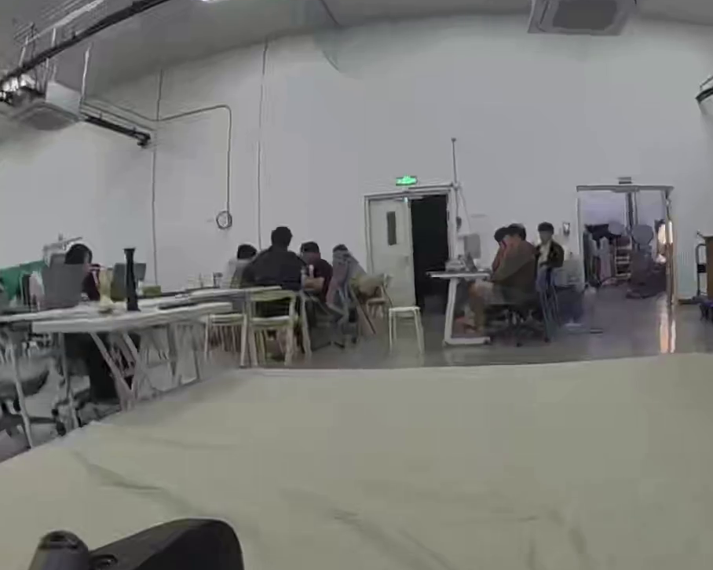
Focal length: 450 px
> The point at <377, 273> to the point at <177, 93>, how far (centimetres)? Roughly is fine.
557 centimetres.
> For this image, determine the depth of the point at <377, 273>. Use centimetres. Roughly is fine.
738 centimetres.
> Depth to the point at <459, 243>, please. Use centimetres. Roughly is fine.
697 centimetres.
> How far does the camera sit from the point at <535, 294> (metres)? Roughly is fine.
4.20 metres.
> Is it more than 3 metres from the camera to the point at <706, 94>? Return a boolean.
True
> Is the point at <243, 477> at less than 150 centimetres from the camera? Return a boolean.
True
